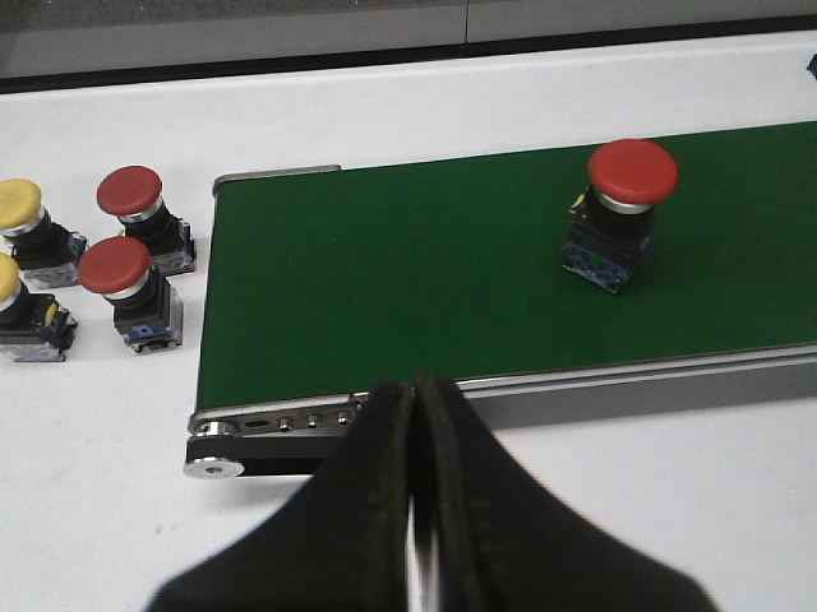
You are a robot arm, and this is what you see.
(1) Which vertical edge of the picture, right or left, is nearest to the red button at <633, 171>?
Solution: Right
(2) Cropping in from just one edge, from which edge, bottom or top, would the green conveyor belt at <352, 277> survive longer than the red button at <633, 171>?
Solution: Top
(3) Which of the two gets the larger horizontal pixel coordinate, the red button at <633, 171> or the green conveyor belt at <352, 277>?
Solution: The red button
